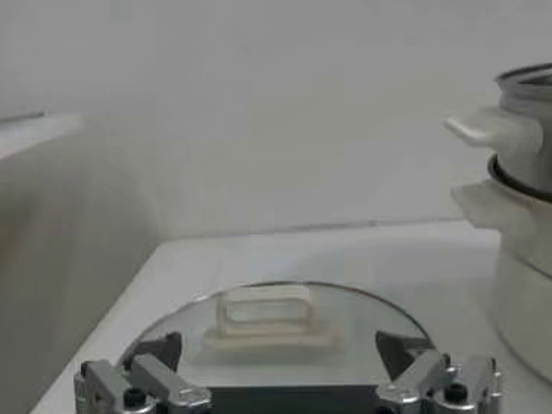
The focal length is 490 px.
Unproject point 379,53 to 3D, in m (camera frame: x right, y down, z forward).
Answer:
(0.135, -0.201, 0.651)

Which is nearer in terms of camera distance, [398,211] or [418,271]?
[418,271]

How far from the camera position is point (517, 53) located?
25.24 inches

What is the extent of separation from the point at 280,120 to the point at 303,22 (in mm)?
130

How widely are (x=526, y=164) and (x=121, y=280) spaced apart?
0.629m

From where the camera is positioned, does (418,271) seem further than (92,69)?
No

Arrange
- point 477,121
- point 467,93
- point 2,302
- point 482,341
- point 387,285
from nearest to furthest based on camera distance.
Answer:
point 477,121, point 482,341, point 387,285, point 467,93, point 2,302

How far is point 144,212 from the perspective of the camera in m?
0.741

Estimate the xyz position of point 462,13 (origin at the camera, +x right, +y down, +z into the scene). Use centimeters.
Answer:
(23.5, -24.3, 62.9)

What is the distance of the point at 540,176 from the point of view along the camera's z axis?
327 mm

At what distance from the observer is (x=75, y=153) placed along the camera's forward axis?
71.8cm

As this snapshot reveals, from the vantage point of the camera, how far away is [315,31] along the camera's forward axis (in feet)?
2.121

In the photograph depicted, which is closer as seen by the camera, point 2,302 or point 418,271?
point 418,271

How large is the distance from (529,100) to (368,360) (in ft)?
0.784

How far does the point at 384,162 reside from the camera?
2.285 feet

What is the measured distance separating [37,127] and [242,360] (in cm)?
34.5

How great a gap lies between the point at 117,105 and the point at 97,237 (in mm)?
213

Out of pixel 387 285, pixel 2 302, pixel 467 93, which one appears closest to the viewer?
pixel 387 285

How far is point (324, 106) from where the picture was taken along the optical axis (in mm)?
676

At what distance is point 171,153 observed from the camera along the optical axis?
0.710 meters

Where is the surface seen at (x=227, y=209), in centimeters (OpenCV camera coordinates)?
(-7.5, 0.5, 73.3)

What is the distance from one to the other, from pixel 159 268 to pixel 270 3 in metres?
0.378

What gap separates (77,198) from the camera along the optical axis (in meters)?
0.739
